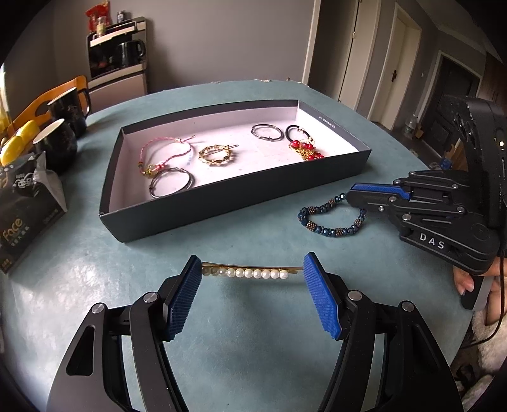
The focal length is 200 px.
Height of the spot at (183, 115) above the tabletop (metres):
0.03
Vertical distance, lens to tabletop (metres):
0.14
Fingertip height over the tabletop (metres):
0.02
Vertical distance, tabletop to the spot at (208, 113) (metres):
0.03
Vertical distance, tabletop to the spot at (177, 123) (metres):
0.02
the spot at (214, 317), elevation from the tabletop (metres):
0.00
